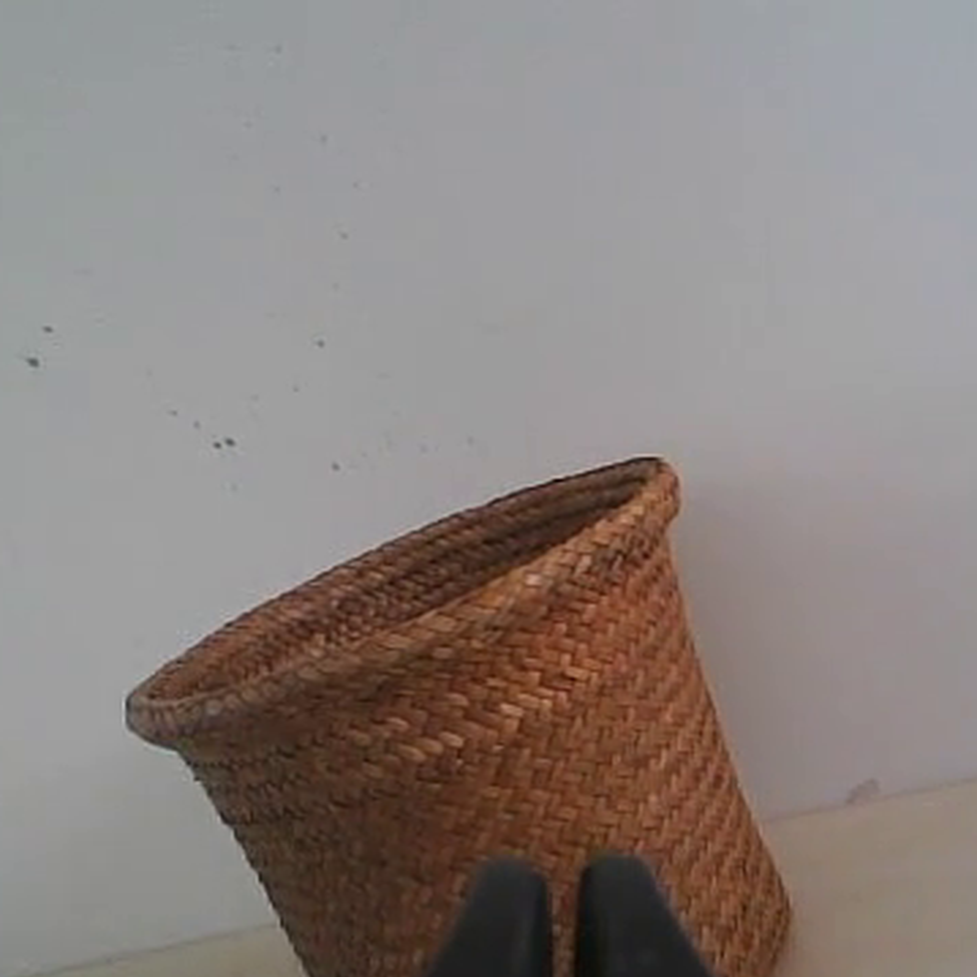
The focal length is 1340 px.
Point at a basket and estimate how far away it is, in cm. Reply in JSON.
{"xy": [491, 738], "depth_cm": 50.5}
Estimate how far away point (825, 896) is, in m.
0.69
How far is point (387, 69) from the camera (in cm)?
67.8
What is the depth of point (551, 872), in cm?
52.3
